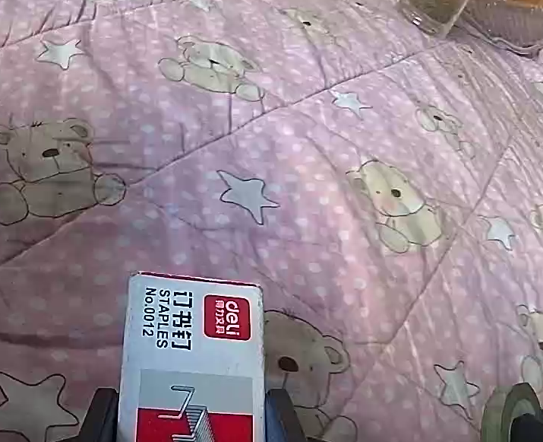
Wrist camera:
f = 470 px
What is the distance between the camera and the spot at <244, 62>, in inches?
10.9 in
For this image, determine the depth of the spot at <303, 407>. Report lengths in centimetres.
15.4 cm
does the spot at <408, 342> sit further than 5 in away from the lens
yes
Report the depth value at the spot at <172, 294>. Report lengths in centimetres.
12.1 cm
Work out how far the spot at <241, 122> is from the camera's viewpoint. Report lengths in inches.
9.3 in
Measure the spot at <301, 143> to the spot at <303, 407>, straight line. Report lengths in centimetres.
13.8 cm
